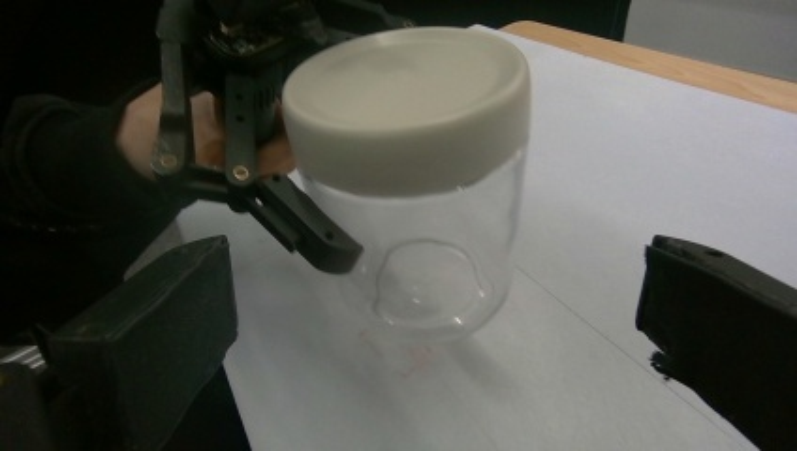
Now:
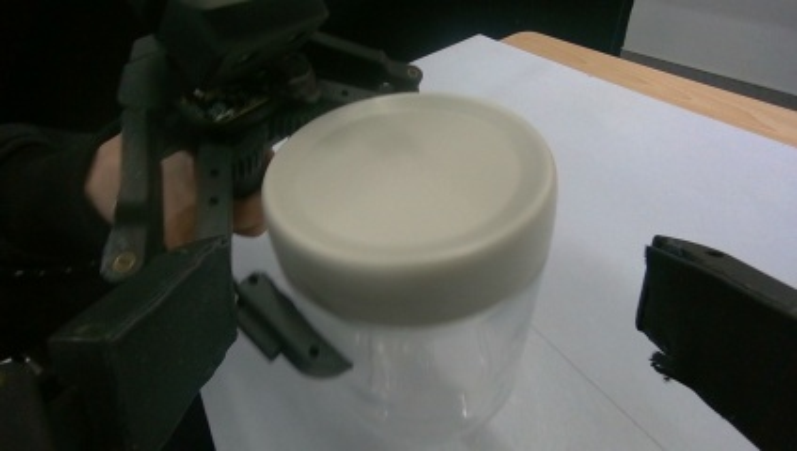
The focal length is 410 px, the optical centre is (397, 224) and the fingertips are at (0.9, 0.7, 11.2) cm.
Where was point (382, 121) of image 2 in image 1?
[382, 50]
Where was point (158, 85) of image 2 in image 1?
[189, 24]
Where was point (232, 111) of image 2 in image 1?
[252, 46]
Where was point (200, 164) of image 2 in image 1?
[226, 93]
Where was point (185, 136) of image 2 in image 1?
[210, 76]
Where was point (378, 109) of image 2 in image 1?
[379, 43]
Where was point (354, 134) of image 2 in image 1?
[358, 60]
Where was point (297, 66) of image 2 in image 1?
[307, 13]
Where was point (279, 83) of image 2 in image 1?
[292, 24]
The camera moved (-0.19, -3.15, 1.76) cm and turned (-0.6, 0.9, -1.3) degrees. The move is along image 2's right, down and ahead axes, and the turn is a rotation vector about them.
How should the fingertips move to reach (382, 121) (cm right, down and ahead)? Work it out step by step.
Match in image 1: (382, 50)
Lens distortion: small
With the camera's turn undone = (382, 50) rotated by (0.6, -0.9, 1.3) degrees = (379, 44)
Disparity in y = 44 - 121 = -77 px
Pixels from centre = 44 - 224 = -180 px
Depth = (focal length * move down - pixels from centre * move ahead) / disparity = (410 * (-3.15) - (-180) * 1.76) / (-77) = (-1291.5 - (-316.8)) / (-77) = -974.7 / (-77) = 12.7 cm
Right of the camera = (x - centre x) * depth / focal length = (382 - 397) * 12.7 / 410 = -0.5 cm
Down from the camera = (y - centre y) * depth / focal length = (121 - 224) * 12.7 / 410 = -3.2 cm
Offset = (right, down, depth) - fingertips = (-0.5, -3.2, 12.7) - (0.9, 0.7, 11.2) = (-1.4, -3.9, 1.5) cm
If I closed now, would that point be between the fingertips? no
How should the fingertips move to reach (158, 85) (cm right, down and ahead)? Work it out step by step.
Match in image 1: (189, 24)
Lens distortion: small
With the camera's turn undone = (189, 24) rotated by (0.6, -0.9, 1.3) degrees = (184, 12)
Disparity in y = 12 - 85 = -73 px
Pixels from centre = 12 - 224 = -212 px
Depth = (focal length * move down - pixels from centre * move ahead) / disparity = (410 * (-3.15) - (-212) * 1.76) / (-73) = (-1291.5 - (-373.12)) / (-73) = -918.38 / (-73) = 12.6 cm
Right of the camera = (x - centre x) * depth / focal length = (158 - 397) * 12.6 / 410 = -7.3 cm
Down from the camera = (y - centre y) * depth / focal length = (85 - 224) * 12.6 / 410 = -4.3 cm
Offset = (right, down, depth) - fingertips = (-7.3, -4.3, 12.6) - (0.9, 0.7, 11.2) = (-8.2, -5.0, 1.4) cm
If I closed now, would that point be between the fingertips? no
